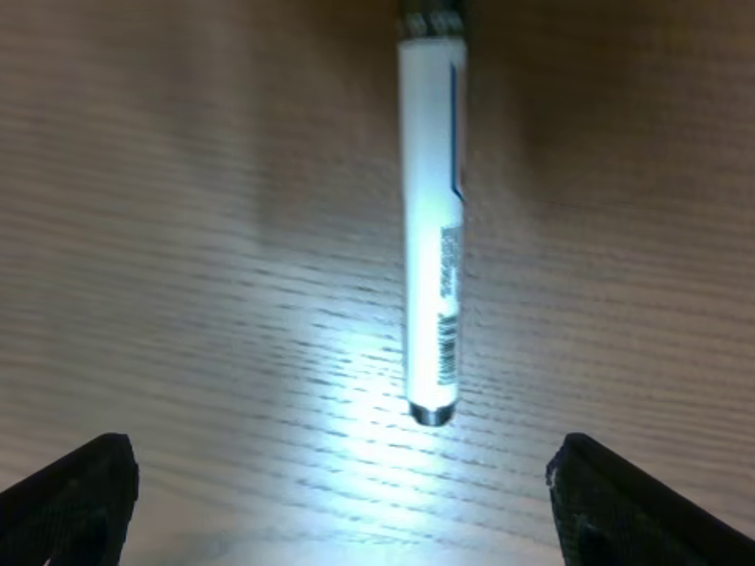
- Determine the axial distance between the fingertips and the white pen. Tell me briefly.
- 4.5 cm.
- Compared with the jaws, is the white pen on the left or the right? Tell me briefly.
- Should be right.
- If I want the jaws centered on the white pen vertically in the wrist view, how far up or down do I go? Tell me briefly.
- Approximately 3.2 cm up.
